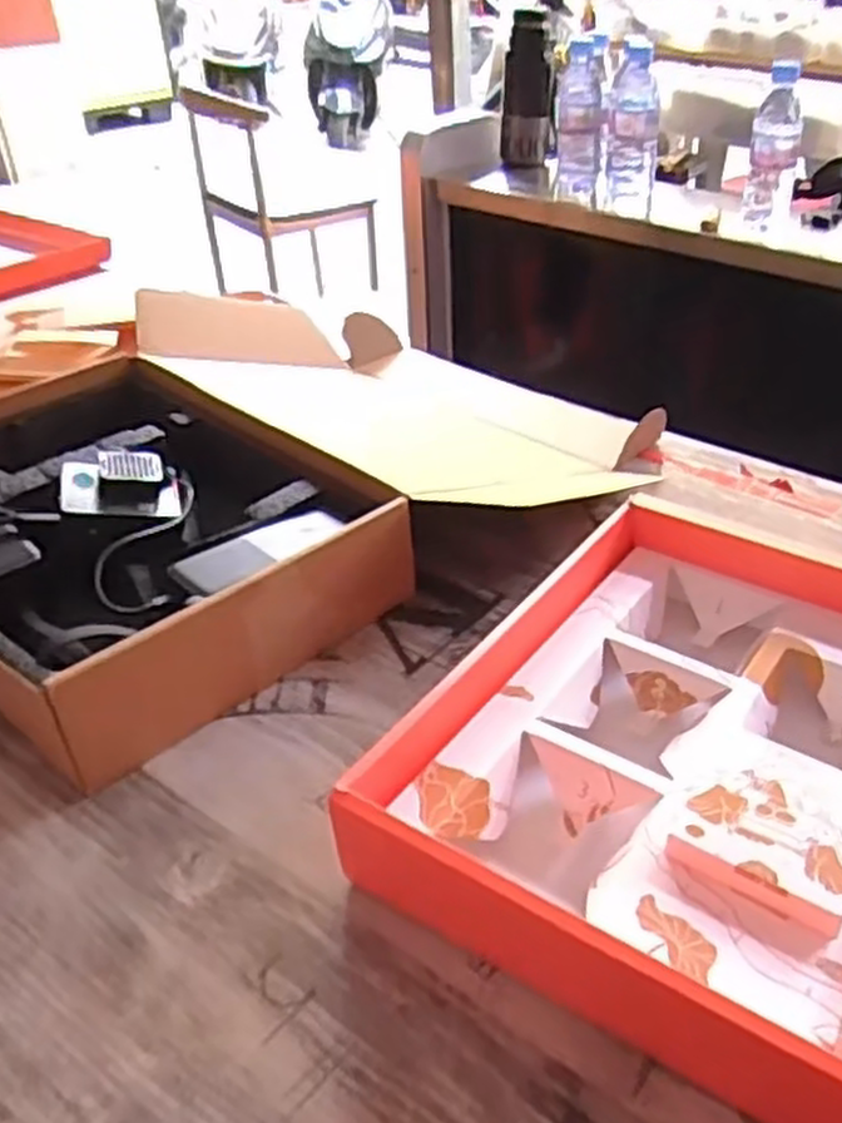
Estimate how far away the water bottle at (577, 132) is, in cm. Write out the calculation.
Edges: (581, 34), (576, 203)
Physical span ~ 22.6 cm
Apparent span = sqrt((581 - 576)**2 + (203 - 34)**2) = 169 px
Focal length ~ 930 px
Depth = focal length * physical span / apparent span = 930 * 22.6 / 169 = 124.4 cm
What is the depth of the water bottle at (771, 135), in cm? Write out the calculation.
Edges: (787, 59), (763, 231)
Physical span ~ 20.7 cm
Apparent span = sqrt((787 - 763)**2 + (231 - 59)**2) = 174 px
Depth = focal length * physical span / apparent span = 930 * 20.7 / 174 = 110.6 cm
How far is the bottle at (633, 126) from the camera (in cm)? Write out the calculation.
Edges: (637, 35), (628, 216)
Physical span ~ 24.1 cm
Apparent span = sqrt((637 - 628)**2 + (216 - 35)**2) = 181 px
Depth = focal length * physical span / apparent span = 930 * 24.1 / 181 = 123.8 cm
